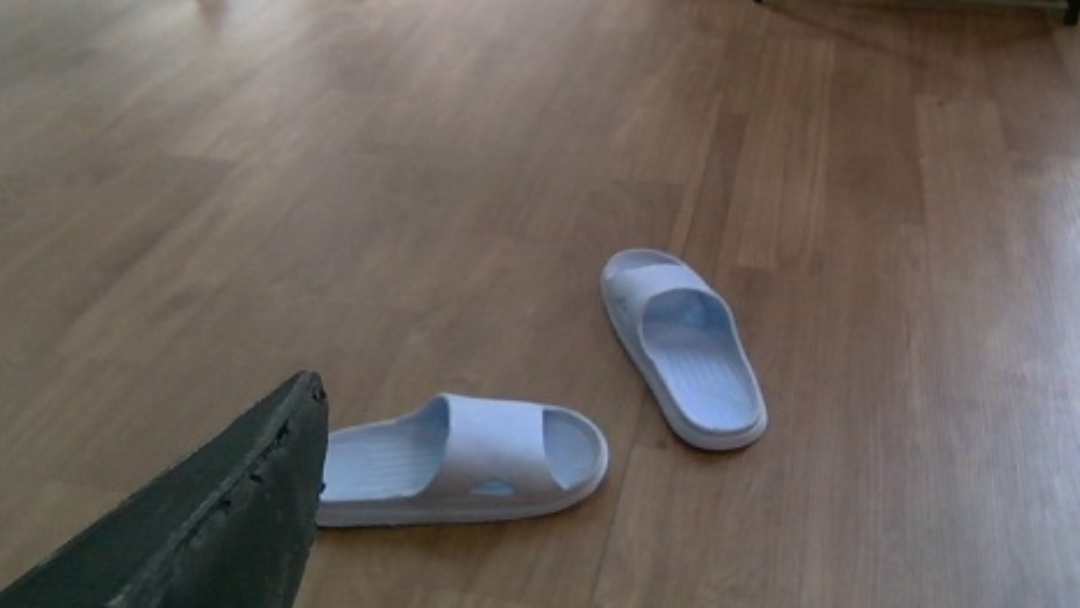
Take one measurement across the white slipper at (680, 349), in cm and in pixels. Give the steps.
Actual span ≈ 9.4 cm
Endpoints: (642, 372), (732, 319)
Apparent span = √((732 − 642)² + (372 − 319)²) = 104 px
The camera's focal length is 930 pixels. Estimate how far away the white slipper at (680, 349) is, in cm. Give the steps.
Depth = focal length × actual span ÷ apparent span = 930 × 9.4 ÷ 104 = 84.1 cm
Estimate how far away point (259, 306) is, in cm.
88.1
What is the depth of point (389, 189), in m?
1.046
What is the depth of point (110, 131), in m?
1.153
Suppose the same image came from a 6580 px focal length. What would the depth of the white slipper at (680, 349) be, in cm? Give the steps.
Depth = focal length × actual span ÷ apparent span = 6580 × 9.4 ÷ 104 = 594.7 cm
